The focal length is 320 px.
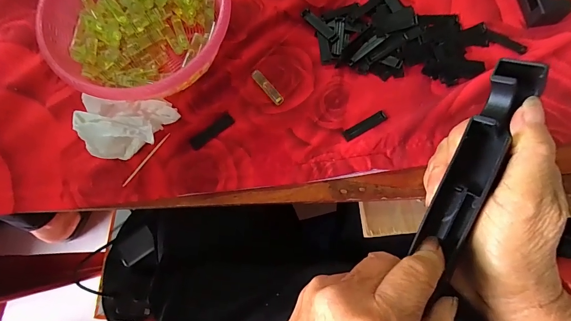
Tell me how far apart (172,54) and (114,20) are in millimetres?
59

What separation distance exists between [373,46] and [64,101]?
31.6 centimetres

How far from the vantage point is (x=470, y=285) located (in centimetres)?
19.7

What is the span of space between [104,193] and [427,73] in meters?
0.328

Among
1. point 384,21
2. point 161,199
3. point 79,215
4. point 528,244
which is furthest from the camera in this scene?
point 79,215

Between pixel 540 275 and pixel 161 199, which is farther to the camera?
pixel 161 199

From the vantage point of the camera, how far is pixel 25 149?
0.976ft

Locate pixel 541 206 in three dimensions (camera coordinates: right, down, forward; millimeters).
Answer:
(134, 24, 166)

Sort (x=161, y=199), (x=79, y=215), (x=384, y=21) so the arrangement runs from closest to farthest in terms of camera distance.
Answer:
(x=161, y=199), (x=384, y=21), (x=79, y=215)

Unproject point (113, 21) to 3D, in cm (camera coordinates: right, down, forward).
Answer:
(-16.6, -13.3, 30.6)

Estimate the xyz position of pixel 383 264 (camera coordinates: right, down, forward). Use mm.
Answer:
(57, 60, 186)

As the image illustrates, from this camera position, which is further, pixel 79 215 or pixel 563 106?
pixel 79 215

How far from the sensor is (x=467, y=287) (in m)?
0.200

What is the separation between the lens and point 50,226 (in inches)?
27.20

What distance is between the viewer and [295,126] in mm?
307

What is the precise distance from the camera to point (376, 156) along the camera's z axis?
29.4cm

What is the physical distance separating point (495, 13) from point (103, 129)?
1.272 feet

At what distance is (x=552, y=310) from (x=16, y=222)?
0.865m

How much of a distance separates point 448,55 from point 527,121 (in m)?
0.155

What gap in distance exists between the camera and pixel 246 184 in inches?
11.61

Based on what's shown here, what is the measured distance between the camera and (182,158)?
0.301 meters

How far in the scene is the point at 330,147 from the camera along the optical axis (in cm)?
30.1
